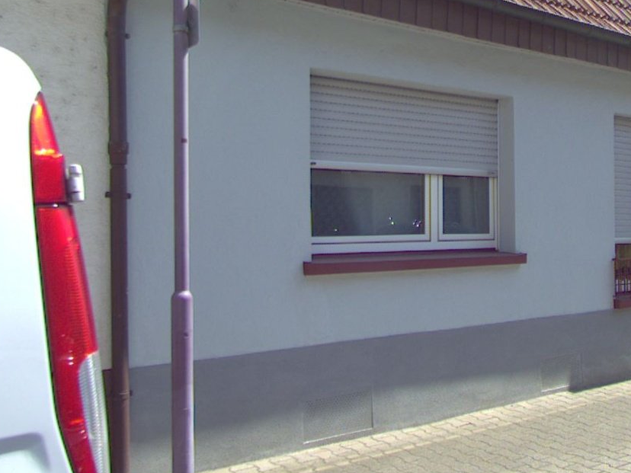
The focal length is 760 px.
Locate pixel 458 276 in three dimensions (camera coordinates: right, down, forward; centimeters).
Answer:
(117, 31, 608)

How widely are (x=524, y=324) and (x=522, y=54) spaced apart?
7.51 feet

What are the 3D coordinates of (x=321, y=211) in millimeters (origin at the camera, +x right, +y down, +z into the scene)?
(55, -183, 5605)

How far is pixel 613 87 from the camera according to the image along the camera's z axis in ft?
23.9

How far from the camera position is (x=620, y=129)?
7598 millimetres

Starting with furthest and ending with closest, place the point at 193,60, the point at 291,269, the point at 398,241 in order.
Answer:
the point at 398,241
the point at 291,269
the point at 193,60

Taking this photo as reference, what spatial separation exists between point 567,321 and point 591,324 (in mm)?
372

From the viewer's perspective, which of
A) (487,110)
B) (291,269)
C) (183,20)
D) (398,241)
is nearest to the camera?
(183,20)

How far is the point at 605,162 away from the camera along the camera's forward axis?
7.18 meters

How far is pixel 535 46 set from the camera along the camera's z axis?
621 centimetres

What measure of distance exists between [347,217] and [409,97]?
3.55ft

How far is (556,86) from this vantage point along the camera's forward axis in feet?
22.3

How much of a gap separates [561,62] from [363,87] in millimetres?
2235

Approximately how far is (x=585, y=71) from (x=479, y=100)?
4.43ft

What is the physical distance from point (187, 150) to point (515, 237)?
11.3 ft

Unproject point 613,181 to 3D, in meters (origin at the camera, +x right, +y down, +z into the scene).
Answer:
(2.94, -0.52, 7.24)

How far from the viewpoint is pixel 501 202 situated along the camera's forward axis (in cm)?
664

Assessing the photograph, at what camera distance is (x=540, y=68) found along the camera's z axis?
667cm

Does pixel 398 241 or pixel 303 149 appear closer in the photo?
pixel 303 149

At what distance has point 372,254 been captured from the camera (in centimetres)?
590

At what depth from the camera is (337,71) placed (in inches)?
218

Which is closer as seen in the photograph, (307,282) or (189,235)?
(189,235)

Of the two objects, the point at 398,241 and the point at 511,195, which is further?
the point at 511,195
